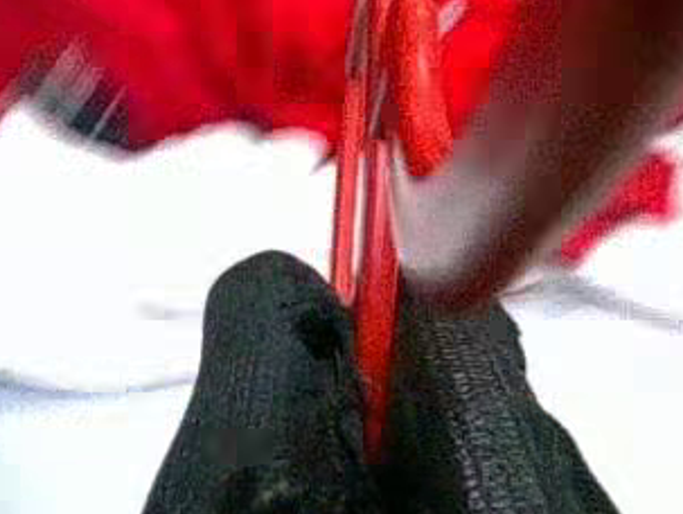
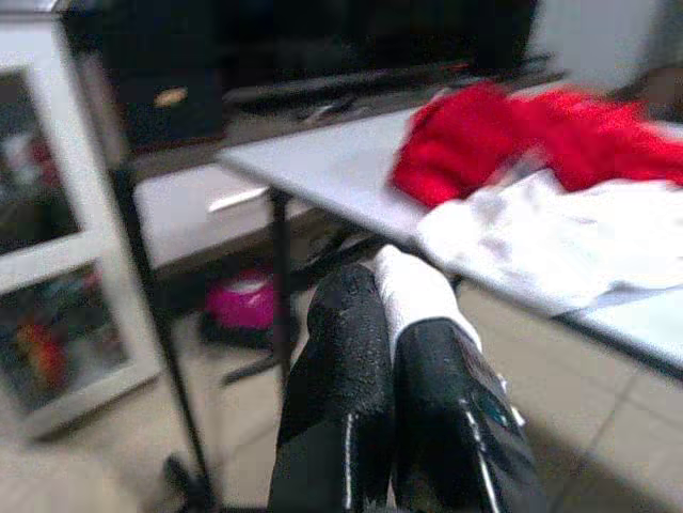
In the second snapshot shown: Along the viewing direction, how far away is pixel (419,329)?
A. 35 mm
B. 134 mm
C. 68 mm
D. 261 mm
C
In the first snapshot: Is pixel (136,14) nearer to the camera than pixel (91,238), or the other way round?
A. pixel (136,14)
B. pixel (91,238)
B
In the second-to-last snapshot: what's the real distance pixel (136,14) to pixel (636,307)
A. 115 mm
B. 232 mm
B
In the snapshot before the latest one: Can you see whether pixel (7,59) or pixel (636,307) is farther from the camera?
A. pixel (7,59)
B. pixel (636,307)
A
